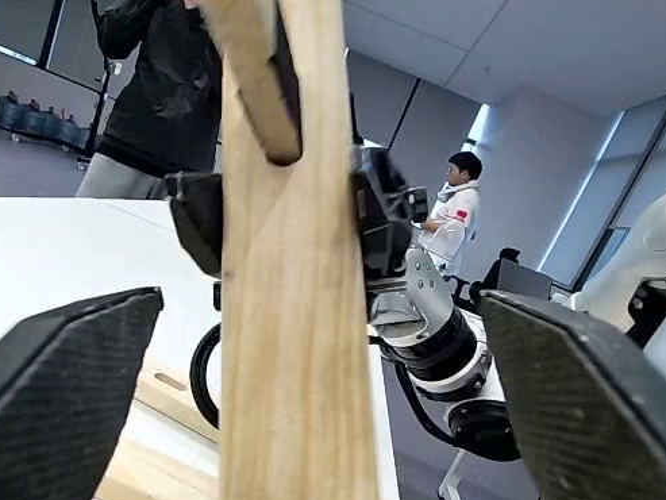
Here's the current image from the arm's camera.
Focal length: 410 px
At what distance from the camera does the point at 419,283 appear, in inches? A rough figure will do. Somewhere near 12in.
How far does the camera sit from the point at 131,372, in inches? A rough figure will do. Depth: 3in.
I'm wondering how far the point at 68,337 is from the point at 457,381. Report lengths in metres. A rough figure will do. About 0.33m.
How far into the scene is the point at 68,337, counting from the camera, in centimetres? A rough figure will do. I'd say 7cm.
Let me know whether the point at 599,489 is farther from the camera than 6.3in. No
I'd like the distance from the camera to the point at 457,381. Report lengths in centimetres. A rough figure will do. Estimated at 34cm.
